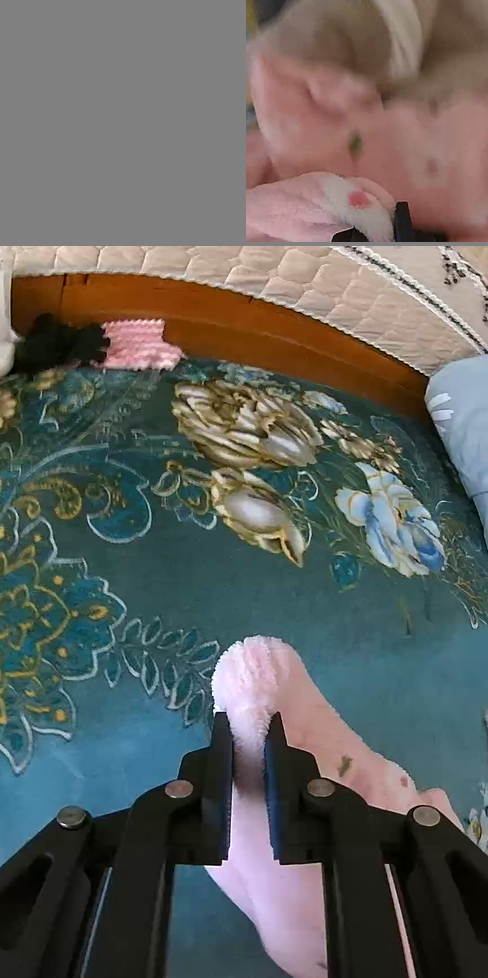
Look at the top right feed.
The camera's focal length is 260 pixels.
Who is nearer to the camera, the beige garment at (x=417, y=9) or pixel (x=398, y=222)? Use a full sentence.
Between pixel (x=398, y=222) and the beige garment at (x=417, y=9), the nearer to the camera turns out to be pixel (x=398, y=222).

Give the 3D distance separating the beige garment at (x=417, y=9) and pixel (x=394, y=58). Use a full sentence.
The distance from the beige garment at (x=417, y=9) to pixel (x=394, y=58) is 0.065 metres.

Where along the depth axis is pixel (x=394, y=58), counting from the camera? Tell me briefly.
Pixel (x=394, y=58) sits 0.245 metres from the camera.

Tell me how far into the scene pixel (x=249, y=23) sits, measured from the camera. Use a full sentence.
Judging by eye, pixel (x=249, y=23) is 0.416 metres from the camera.

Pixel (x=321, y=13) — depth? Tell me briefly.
The camera's distance to pixel (x=321, y=13) comes out to 0.286 metres.

